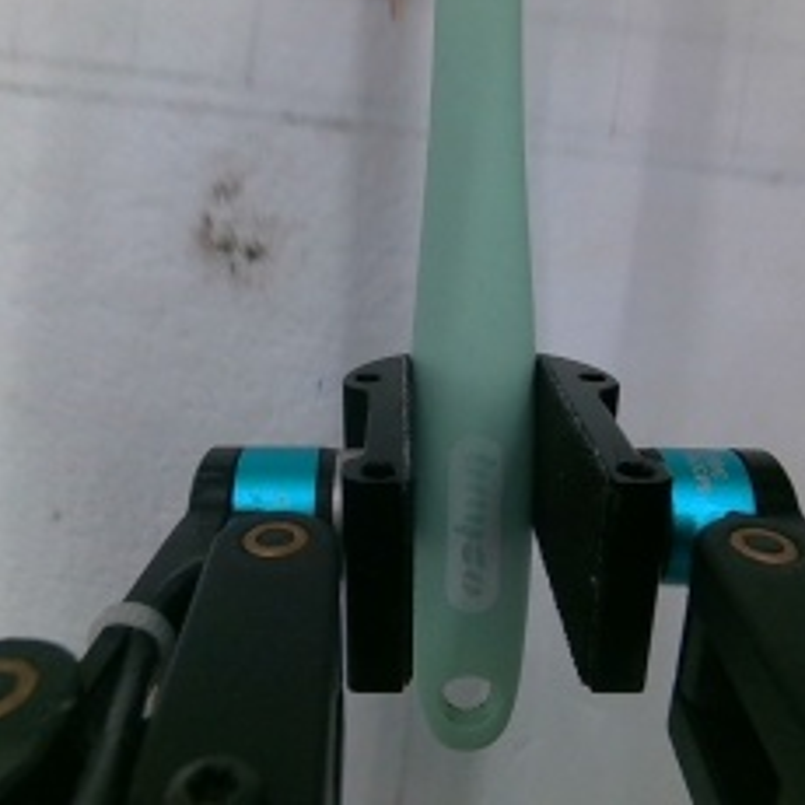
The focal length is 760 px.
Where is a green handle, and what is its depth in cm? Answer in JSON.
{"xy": [474, 313], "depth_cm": 11.1}
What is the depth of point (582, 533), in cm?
8.3
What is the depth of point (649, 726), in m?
0.15
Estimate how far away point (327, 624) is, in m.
0.06
